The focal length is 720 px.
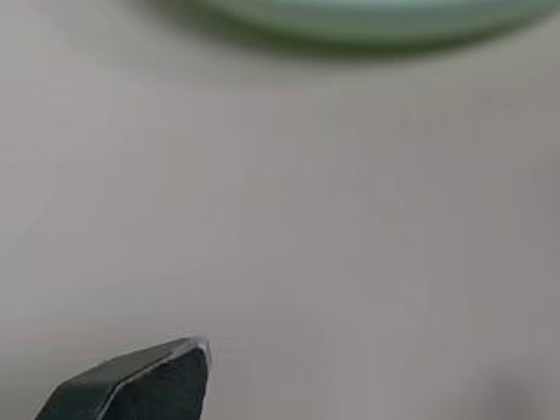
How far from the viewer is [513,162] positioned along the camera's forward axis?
7.25 inches

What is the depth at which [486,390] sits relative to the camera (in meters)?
0.138

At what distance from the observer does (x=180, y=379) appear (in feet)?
0.299

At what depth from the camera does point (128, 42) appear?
0.766ft
